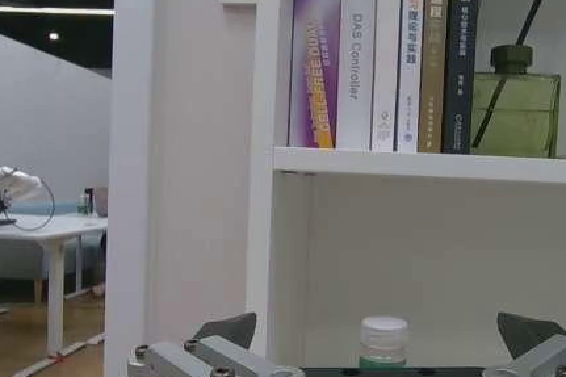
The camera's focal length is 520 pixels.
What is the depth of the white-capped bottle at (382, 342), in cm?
43.0
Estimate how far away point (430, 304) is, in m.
0.641
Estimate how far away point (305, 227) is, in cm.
60.0
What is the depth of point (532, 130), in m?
0.500
